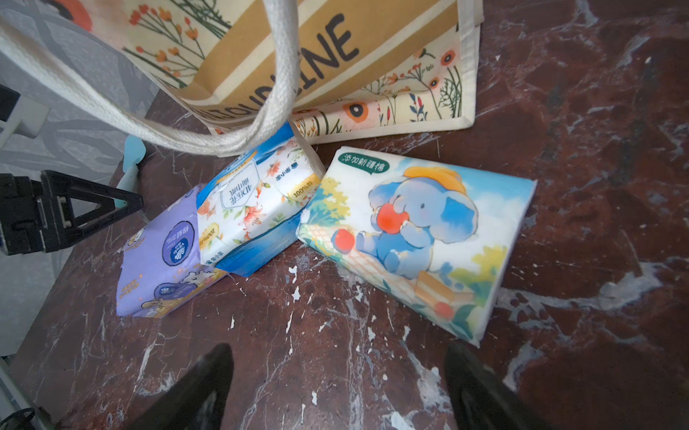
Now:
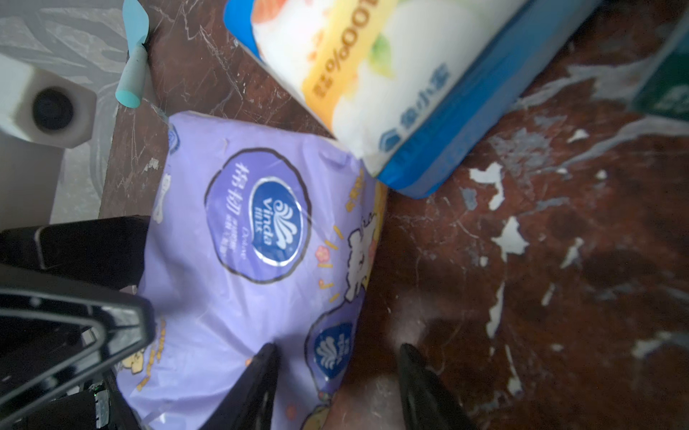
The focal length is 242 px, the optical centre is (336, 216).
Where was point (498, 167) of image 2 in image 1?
[296, 267]
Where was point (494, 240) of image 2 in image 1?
[292, 295]
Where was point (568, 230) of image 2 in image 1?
[310, 290]
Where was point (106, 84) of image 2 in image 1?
[92, 180]
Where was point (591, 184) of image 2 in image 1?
[316, 274]
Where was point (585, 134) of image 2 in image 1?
[317, 258]
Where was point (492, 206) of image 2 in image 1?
[293, 282]
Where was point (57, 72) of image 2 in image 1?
[54, 171]
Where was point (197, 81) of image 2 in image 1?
[175, 200]
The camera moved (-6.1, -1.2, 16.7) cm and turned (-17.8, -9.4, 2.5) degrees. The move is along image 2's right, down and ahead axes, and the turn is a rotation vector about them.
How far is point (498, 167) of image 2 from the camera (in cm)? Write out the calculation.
Match in image 1: (296, 267)
Lens distortion: small
Without the rotation = (296, 267) rotated by (17.8, 9.4, -2.5) degrees = (337, 191)
Shift in x = 337 − 498 = -161 px
Pixels from centre = 337 − 336 = 1 px
Depth = (focal length × move right − pixels from centre × move ahead) ÷ shift = (242 × (-6.1) − 1 × 16.7) ÷ (-161) = (-1476.2 − 16.7) ÷ (-161) = -1492.9 ÷ (-161) = 9.3 cm
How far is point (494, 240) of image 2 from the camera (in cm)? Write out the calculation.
Match in image 1: (292, 295)
Lens distortion: small
Without the rotation = (292, 295) rotated by (17.8, 9.4, -2.5) degrees = (335, 217)
Shift in x = 335 − 494 = -159 px
Pixels from centre = 335 − 336 = -1 px
Depth = (focal length × move right − pixels from centre × move ahead) ÷ shift = (242 × (-6.1) − (-1) × 16.7) ÷ (-159) = (-1476.2 − (-16.7)) ÷ (-159) = -1459.5 ÷ (-159) = 9.2 cm
